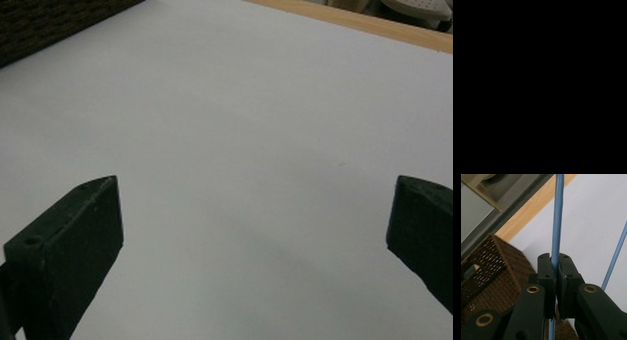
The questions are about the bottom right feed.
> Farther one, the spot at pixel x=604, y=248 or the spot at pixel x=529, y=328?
the spot at pixel x=604, y=248
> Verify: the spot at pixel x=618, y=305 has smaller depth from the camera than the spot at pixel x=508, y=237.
yes
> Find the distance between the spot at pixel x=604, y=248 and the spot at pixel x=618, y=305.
0.116 m
